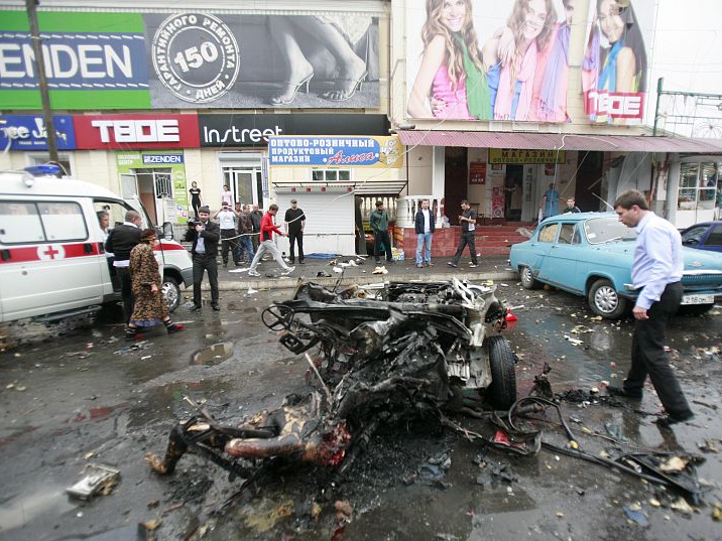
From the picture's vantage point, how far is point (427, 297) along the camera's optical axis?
156 inches

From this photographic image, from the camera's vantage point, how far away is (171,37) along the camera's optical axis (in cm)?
1441

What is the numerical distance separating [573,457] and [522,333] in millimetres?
3052

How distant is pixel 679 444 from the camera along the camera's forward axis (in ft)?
9.94

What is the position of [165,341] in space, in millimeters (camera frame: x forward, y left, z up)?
(5983, 2938, -1065)

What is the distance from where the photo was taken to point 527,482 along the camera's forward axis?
8.82 feet

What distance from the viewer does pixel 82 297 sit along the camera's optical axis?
617 cm

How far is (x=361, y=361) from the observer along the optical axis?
293cm

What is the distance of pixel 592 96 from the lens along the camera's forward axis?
14310 millimetres

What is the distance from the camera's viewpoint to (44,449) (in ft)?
10.9

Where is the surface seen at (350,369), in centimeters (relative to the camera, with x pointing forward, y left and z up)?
(300, 8, -76)

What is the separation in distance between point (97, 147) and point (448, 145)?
12628 mm

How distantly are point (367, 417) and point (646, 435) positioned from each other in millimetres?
2339

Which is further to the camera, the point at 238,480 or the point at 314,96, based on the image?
the point at 314,96

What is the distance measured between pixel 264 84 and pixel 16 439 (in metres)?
14.1

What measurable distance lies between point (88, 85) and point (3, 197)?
11.9 metres

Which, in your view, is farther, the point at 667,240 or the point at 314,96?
the point at 314,96

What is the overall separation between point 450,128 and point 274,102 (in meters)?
6.66

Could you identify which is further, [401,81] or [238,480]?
[401,81]

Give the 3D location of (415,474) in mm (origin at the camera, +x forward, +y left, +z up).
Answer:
(2782, -396, -1458)

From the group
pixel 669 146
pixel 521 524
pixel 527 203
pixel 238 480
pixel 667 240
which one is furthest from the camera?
pixel 527 203

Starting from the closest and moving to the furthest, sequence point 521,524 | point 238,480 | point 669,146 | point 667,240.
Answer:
point 521,524 < point 238,480 < point 667,240 < point 669,146

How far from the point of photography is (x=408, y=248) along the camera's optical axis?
12.6 m
